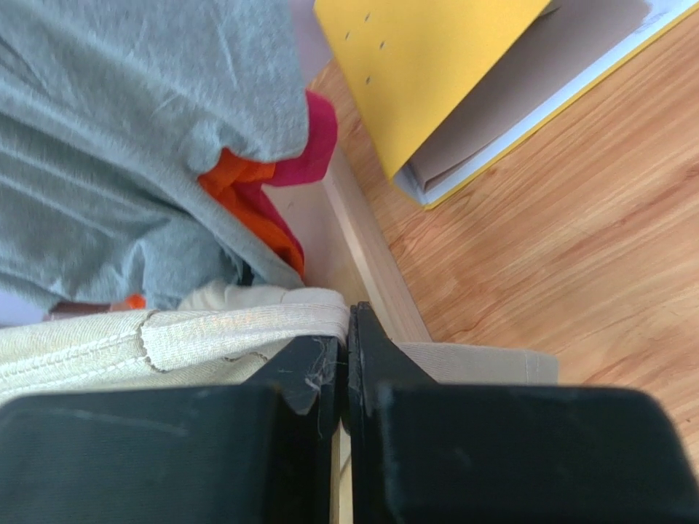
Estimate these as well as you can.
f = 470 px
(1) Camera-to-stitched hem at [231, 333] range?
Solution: 13.3 centimeters
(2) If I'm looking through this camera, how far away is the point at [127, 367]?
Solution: 14.3 centimeters
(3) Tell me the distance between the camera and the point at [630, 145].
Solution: 36.7 centimeters
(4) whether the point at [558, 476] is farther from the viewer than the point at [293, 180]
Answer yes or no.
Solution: no
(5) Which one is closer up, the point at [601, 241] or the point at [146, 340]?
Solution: the point at [146, 340]
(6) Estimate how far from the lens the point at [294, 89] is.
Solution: 30.7 centimeters
